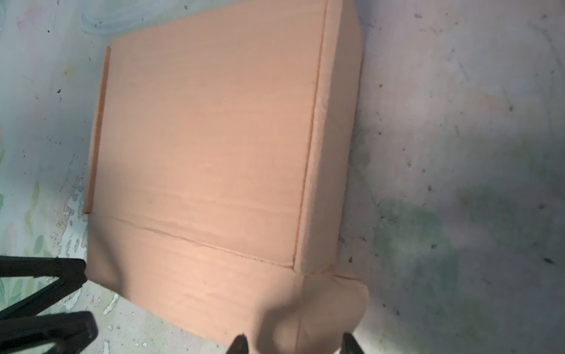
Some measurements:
pixel (149,39) depth beyond pixel (495,102) - 46 mm
pixel (149,39)–pixel (292,201) distance - 124 mm
distance from camera to pixel (382,285) - 115 mm
pixel (456,295) depth - 101 mm
farther one between pixel (292,201) and pixel (225,20) - Pixel (225,20)
pixel (150,102) z-depth - 144 mm
